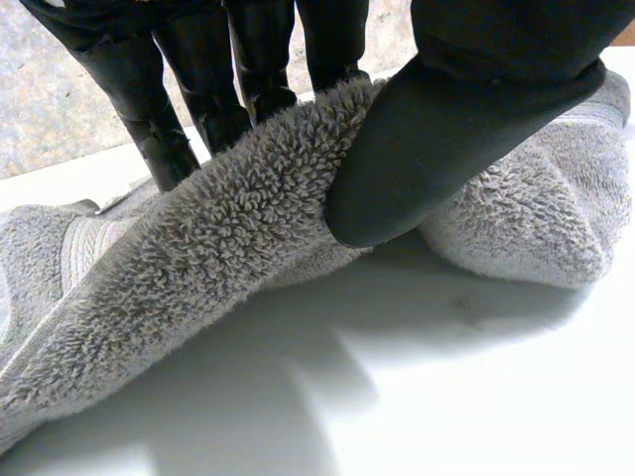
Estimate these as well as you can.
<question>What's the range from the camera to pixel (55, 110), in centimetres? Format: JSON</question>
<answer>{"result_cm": 62.5}</answer>
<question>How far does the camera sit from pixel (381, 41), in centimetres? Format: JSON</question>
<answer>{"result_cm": 84.3}</answer>
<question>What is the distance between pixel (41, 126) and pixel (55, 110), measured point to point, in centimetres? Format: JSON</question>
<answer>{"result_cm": 3.4}</answer>
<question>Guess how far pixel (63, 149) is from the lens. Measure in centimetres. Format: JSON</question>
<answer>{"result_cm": 65.1}</answer>
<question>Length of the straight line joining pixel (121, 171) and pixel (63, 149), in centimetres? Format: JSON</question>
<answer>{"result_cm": 16.7}</answer>
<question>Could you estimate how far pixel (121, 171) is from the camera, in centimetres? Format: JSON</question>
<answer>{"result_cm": 57.4}</answer>
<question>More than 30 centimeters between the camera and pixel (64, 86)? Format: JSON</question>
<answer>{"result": true}</answer>
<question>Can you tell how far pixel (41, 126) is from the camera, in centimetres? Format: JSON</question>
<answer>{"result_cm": 62.5}</answer>
